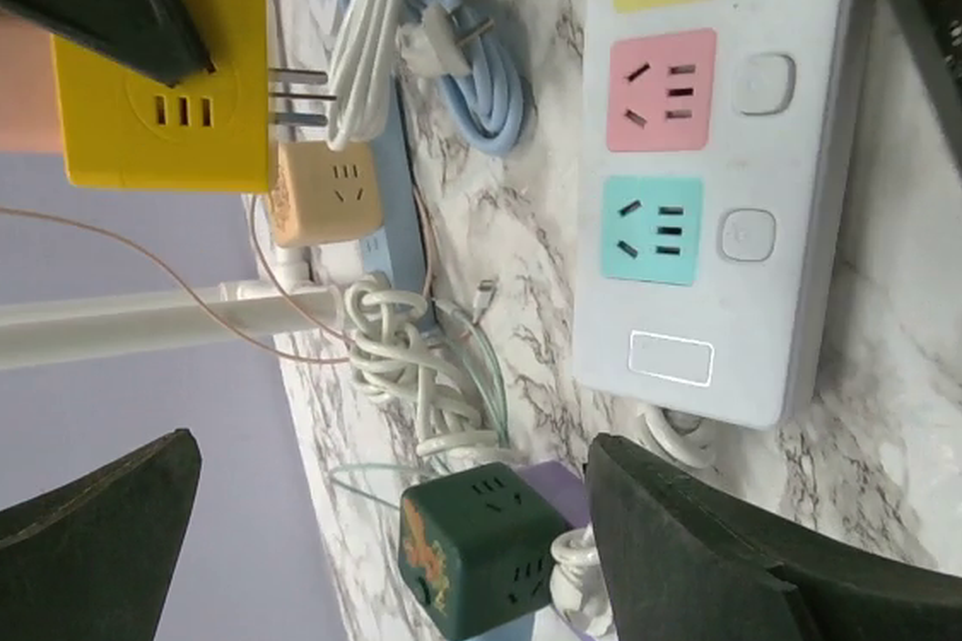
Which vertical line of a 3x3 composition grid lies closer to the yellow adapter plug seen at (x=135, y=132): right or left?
left
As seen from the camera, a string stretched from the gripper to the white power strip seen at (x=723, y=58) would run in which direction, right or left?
right
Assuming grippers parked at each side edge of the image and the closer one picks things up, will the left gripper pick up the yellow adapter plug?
yes
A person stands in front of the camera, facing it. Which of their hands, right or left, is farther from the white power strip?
right
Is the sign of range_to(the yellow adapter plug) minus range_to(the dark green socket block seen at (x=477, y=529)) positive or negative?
negative
